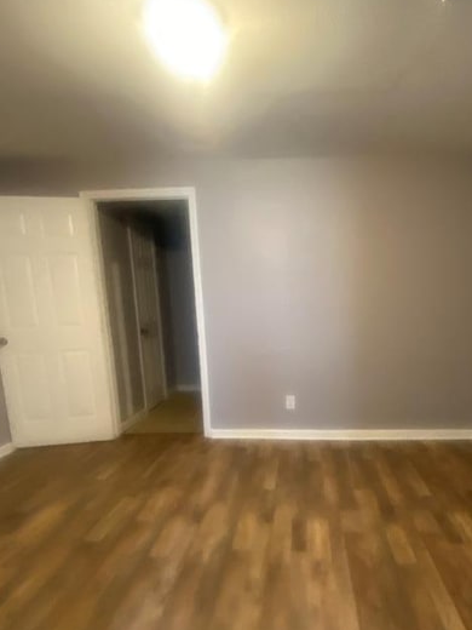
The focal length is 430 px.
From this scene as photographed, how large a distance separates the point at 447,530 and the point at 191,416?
3.18 m

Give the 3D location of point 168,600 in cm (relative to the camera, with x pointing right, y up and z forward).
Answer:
(-31, -130, 184)

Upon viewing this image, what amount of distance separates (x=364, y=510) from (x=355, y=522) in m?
0.16

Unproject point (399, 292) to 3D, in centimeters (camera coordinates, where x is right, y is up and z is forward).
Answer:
(142, 18, 364)

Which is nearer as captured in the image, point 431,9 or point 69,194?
point 431,9

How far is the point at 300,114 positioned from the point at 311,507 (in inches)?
96.9

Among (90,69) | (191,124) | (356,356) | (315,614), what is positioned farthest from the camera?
(356,356)

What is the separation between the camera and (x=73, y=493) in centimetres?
305

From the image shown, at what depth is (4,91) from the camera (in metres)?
2.71

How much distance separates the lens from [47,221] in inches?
161

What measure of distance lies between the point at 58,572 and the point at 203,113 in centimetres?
272

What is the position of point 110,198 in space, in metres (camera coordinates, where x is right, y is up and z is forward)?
(-1.03, 0.94, 4.08)

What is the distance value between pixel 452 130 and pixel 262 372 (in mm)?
2325

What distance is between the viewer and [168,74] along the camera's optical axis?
2404 mm

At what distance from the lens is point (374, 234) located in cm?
366

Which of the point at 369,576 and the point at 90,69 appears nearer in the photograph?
the point at 369,576

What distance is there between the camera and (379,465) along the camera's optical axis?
312 centimetres

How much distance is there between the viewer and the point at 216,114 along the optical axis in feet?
9.63

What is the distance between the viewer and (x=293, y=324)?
3784 millimetres

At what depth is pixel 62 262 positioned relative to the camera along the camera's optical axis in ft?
13.5

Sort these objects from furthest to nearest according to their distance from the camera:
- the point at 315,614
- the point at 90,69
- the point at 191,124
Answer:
the point at 191,124, the point at 90,69, the point at 315,614

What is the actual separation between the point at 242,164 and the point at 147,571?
3.10 metres

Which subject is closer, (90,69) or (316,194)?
(90,69)
